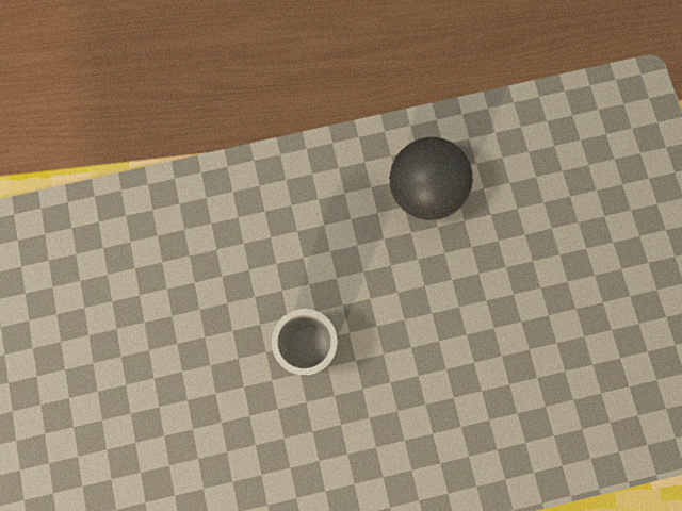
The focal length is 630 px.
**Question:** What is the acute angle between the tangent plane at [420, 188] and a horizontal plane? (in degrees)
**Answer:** 37

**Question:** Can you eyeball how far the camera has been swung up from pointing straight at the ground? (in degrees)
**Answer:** 11

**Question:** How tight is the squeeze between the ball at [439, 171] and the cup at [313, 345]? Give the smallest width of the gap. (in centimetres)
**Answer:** 10.7

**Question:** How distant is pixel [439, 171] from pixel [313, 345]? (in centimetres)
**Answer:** 17.2

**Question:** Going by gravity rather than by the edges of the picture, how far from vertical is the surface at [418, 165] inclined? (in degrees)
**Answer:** 66

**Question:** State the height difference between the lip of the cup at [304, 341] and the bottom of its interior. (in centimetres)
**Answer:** 5.1

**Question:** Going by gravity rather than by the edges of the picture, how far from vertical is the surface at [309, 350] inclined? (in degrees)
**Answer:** 90

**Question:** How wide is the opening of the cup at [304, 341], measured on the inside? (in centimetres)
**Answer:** 4.0

